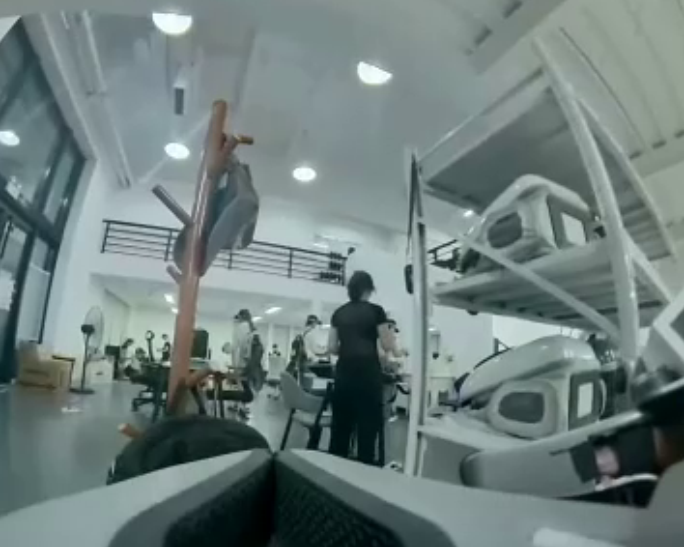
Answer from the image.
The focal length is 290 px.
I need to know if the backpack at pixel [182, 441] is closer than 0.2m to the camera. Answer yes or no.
no
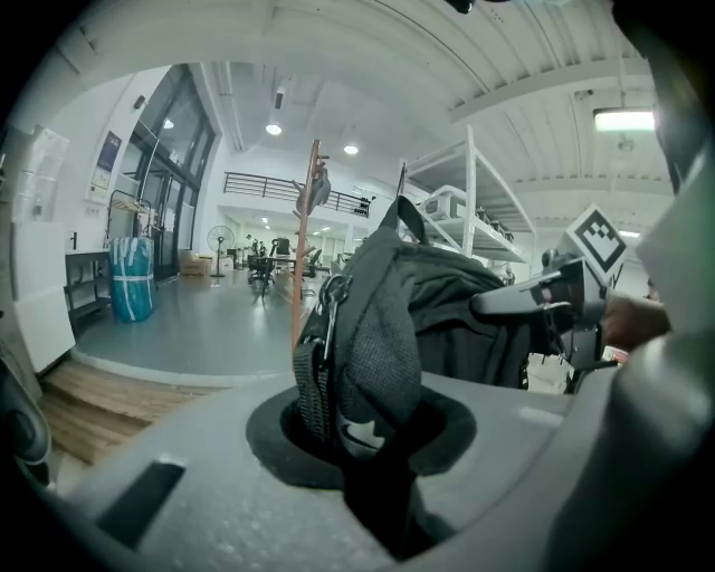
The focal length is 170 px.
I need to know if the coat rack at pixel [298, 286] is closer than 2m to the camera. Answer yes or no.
yes
